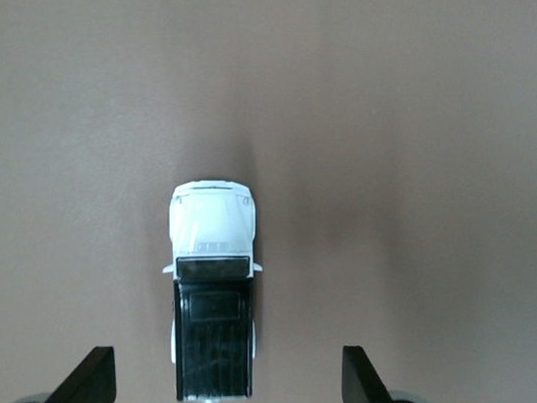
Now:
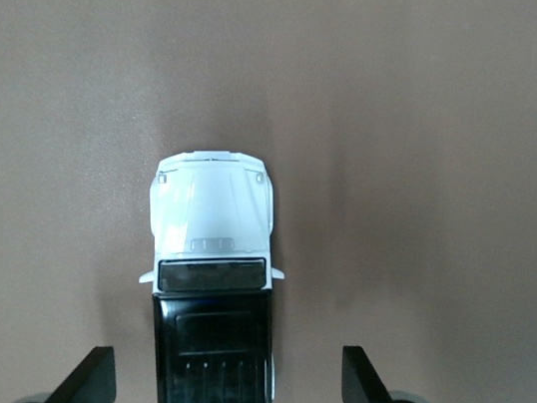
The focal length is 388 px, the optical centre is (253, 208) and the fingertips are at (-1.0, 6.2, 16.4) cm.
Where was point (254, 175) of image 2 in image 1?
[242, 198]
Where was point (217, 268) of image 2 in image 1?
[216, 263]
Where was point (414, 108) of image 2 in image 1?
[361, 146]
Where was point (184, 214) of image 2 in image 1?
[193, 226]
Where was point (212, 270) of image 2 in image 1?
[212, 264]
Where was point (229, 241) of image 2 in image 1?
[224, 245]
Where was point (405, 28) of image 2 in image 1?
[354, 90]
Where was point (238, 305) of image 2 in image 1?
[230, 288]
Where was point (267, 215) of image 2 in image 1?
[251, 227]
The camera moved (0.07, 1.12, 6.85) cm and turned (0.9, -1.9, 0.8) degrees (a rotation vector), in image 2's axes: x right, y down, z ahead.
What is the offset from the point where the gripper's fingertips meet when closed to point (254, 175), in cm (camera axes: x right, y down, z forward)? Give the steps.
Match in image 1: (242, 198)
Lens distortion: small
Corrected for the turn = (242, 198) rotated by (-0.9, 1.9, -0.8) degrees = (255, 204)
Disparity in y = 204 - 175 = 29 px
Pixels from centre = 204 - 208 = -4 px
Depth = (focal length * move down - pixels from centre * move ahead) / disparity = (388 * 1.12 - (-4) * 6.85) / 29 = (434.56 - (-27.4)) / 29 = 461.96 / 29 = 15.9 cm
Right of the camera = (x - centre x) * depth / focal length = (254 - 253) * 15.9 / 388 = 0.0 cm
Down from the camera = (y - centre y) * depth / focal length = (175 - 208) * 15.9 / 388 = -1.4 cm
From the fingertips = (right, down, depth) - fingertips = (0.0, -1.4, 15.9) - (-1.0, 6.2, 16.4) = (1.0, -7.6, -0.5) cm
Between the fingers? no
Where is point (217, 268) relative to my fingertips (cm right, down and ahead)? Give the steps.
Match in image 1: (216, 263)
Lens distortion: small
Corrected for the turn = (216, 263) rotated by (-0.9, 1.9, -0.8) degrees = (230, 270)
Disparity in x = 230 - 217 = 13 px
Pixels from centre = 230 - 253 = -23 px
Depth = (focal length * move right - pixels from centre * move ahead) / disparity = (388 * 0.07 - (-23) * 6.85) / 13 = (27.16 - (-157.55)) / 13 = 184.71 / 13 = 14.2 cm
Right of the camera = (x - centre x) * depth / focal length = (217 - 253) * 14.2 / 388 = -1.3 cm
Down from the camera = (y - centre y) * depth / focal length = (268 - 208) * 14.2 / 388 = 2.2 cm
From the fingertips = (right, down, depth) - fingertips = (-1.3, 2.2, 14.2) - (-1.0, 6.2, 16.4) = (-0.3, -4.0, -2.2) cm
Between the fingers? no
